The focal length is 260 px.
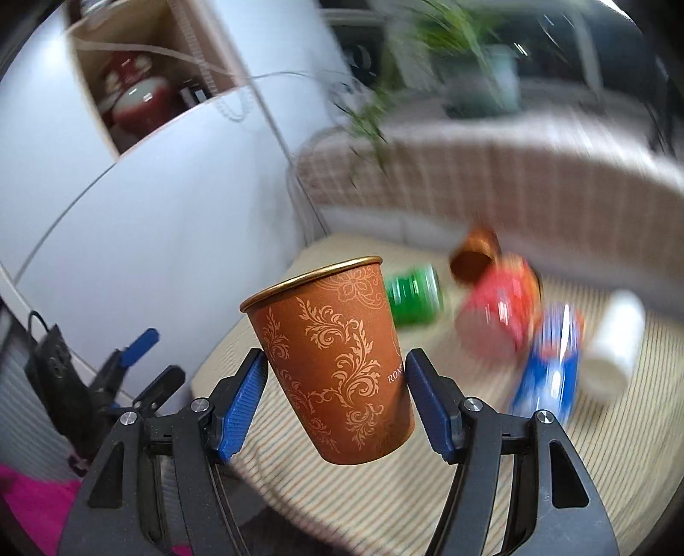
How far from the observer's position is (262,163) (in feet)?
1.64

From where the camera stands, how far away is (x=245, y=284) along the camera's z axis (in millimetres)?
553

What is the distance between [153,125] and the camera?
436mm

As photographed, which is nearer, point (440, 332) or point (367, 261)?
point (367, 261)

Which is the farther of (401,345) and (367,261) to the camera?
(401,345)

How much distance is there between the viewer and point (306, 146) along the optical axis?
0.50 m

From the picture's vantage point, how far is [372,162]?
400 millimetres

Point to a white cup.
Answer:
[611,347]

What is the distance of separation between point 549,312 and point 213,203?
0.56 metres

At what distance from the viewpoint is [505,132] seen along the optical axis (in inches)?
9.40

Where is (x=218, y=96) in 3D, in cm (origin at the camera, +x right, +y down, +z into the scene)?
(-23.3, -36.9, 37.9)

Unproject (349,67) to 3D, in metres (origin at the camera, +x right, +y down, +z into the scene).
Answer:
(0.033, -0.599, 0.547)

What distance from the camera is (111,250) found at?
0.33 metres

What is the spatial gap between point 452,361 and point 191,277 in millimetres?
471

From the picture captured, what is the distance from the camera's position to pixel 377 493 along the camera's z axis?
19.8cm

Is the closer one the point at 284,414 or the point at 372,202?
the point at 284,414

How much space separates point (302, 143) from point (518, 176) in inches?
17.85

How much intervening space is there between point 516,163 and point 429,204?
16.4cm

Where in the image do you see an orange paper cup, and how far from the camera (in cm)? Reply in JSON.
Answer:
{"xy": [338, 364], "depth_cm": 9.0}
